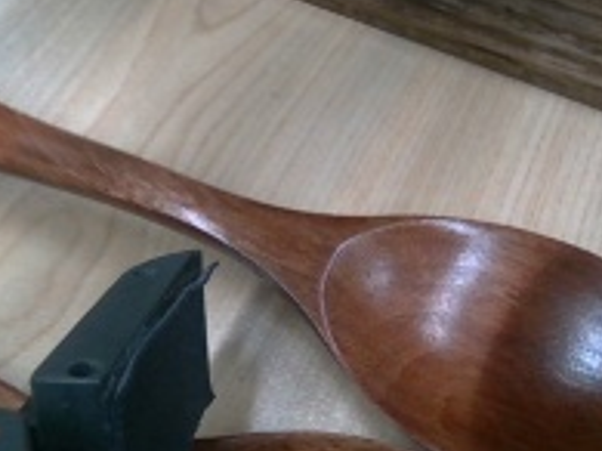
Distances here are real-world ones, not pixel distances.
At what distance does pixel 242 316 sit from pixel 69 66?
0.072 metres

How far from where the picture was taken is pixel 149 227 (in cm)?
12.7

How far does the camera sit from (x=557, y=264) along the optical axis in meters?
0.093

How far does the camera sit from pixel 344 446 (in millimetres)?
83

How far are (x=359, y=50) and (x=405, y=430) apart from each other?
9.1 cm

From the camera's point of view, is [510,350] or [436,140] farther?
[436,140]

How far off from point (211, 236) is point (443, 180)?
5.2 cm

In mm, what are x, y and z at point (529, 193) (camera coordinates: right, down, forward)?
(45, -6, 128)

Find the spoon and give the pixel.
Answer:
(461, 338)

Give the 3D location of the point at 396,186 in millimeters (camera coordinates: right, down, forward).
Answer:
(19, -7, 130)

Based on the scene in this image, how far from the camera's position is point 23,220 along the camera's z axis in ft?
0.424

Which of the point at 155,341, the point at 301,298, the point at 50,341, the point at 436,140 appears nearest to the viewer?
the point at 155,341

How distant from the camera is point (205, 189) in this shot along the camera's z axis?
104mm

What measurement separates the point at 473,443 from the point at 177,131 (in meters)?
0.087

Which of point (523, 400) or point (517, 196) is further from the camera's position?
point (517, 196)

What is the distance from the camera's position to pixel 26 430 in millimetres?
64

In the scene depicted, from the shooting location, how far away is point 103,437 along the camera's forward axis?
0.213 feet

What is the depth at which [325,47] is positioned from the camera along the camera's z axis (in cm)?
15.1
